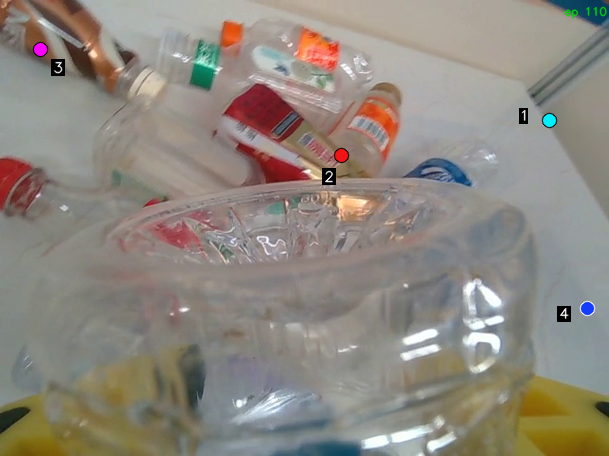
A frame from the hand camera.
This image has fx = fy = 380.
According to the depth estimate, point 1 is 0.732 m from the camera.
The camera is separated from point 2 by 0.288 m.
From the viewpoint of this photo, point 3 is 0.266 m away.
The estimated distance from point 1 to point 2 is 0.655 m.
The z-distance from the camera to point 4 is 0.442 m.
